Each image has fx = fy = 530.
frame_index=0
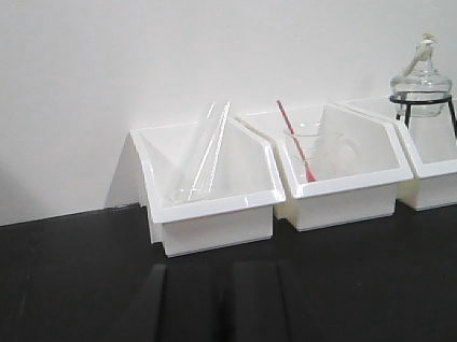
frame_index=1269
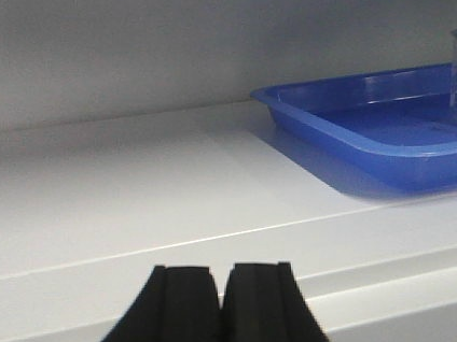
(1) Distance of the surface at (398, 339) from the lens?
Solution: around 21.0 centimeters
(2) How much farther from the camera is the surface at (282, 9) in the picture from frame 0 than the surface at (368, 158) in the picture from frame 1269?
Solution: 47.1 centimeters
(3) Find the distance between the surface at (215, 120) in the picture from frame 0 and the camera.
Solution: around 78.3 centimeters
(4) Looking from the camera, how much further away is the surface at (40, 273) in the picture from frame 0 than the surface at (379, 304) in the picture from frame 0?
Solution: around 10.8 centimeters
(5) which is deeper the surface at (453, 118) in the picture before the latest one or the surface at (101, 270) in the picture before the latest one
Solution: the surface at (453, 118) in the picture before the latest one
